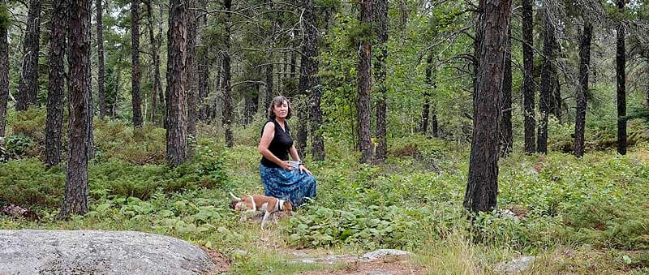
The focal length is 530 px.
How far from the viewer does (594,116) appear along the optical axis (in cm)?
2889

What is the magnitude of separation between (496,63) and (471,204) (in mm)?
1643

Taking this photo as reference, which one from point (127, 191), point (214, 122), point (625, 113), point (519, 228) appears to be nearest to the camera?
point (519, 228)

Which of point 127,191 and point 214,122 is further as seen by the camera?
point 214,122

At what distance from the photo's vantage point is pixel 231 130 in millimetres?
23422

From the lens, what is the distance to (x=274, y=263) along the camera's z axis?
5176mm

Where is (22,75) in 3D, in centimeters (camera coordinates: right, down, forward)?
(-1055, -215, 1867)

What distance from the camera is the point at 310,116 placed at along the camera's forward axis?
16828mm

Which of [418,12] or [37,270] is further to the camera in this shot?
[418,12]

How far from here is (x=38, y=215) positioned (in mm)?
8430

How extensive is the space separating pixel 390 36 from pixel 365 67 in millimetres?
4494

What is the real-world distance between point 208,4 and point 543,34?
46.2 ft

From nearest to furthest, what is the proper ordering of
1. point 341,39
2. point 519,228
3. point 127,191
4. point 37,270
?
point 37,270 < point 519,228 < point 127,191 < point 341,39

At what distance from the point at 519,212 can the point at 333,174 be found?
420 centimetres

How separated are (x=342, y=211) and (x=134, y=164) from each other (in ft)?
28.1

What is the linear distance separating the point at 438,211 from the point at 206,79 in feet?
74.8

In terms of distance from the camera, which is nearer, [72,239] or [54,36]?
[72,239]

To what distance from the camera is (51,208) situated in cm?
878

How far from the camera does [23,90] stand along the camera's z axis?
2228 cm

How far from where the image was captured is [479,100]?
6.15 metres

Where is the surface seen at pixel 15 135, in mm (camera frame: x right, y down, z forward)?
(-9977, -78, 17234)

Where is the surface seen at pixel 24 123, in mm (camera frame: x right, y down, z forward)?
(-9742, -448, 17375)

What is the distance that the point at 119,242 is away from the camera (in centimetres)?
475
